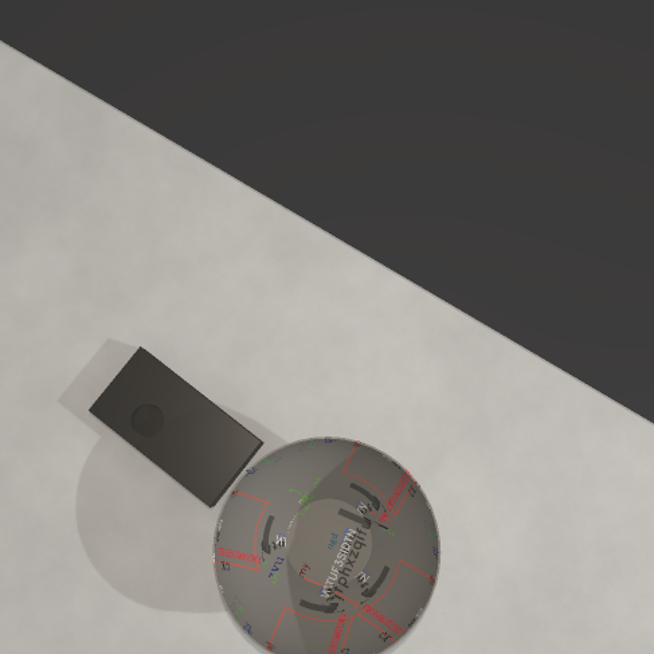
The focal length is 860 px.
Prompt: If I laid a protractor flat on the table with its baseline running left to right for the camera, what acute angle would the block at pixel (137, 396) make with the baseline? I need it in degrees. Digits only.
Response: 38

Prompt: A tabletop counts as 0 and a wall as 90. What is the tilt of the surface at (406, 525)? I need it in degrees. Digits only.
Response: 58

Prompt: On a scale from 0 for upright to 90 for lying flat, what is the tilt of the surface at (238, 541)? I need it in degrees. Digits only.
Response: 28

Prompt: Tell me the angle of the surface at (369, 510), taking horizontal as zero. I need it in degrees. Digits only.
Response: 50

